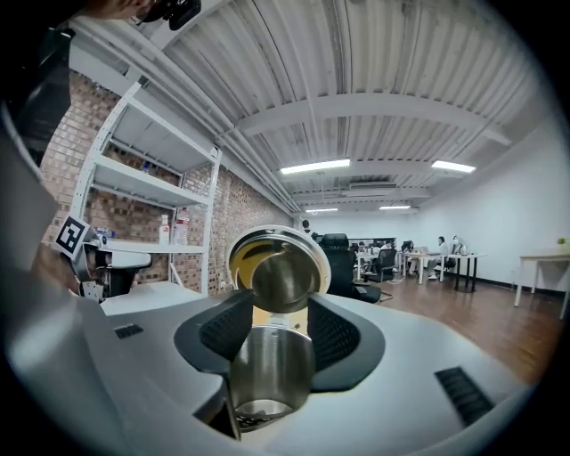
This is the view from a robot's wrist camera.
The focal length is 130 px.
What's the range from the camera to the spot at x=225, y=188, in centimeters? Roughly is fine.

I'd say 203 centimeters.

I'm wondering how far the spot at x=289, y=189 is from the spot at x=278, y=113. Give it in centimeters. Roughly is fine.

I'd say 269 centimeters.

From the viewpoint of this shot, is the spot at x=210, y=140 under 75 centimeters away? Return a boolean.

false

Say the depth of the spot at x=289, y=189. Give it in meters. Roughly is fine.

Roughly 4.08 meters.

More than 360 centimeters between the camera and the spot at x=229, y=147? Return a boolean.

false

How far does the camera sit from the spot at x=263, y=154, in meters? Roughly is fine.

Depth: 2.49 meters.

